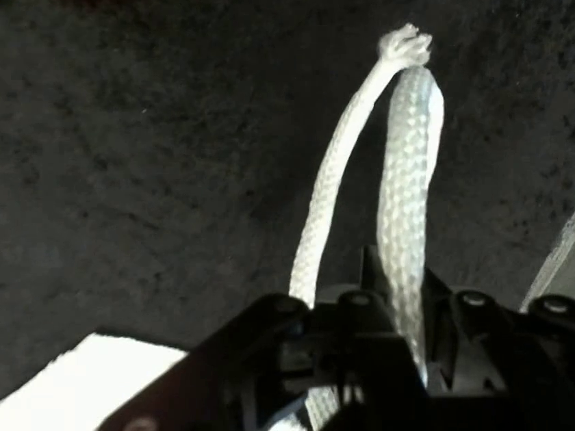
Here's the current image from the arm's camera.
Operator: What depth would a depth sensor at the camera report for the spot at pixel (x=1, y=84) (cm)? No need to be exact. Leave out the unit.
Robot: 25
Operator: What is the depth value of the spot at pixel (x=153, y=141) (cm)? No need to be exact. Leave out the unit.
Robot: 27
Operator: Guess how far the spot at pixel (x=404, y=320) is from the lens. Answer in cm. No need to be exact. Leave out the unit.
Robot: 14
